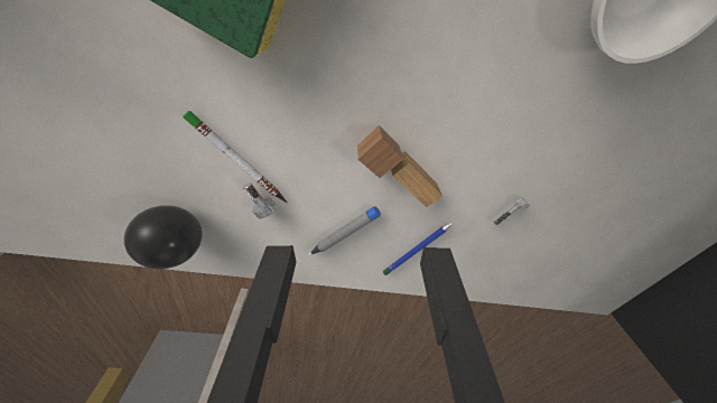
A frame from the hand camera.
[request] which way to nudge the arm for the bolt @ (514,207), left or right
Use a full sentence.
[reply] With the gripper as reference, the bolt @ (514,207) sits to the right.
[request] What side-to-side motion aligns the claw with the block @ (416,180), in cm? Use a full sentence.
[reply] The lateral move that lines the hand up with the block @ (416,180) is 5 cm to the right.
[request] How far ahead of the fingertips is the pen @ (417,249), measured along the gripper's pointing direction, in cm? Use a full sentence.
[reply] The pen @ (417,249) lies ahead of the gripper tips, along the gripper axis, by 17 cm.
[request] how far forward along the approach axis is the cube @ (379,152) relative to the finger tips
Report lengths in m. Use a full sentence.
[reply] Moving straight along its axis, the tool tip reaches the level of the cube @ (379,152) after 0.14 m.
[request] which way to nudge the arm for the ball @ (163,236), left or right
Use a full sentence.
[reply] In the photo, the ball @ (163,236) is found to the left of the gripper.
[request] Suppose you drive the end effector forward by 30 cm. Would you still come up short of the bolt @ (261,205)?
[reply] Nope.
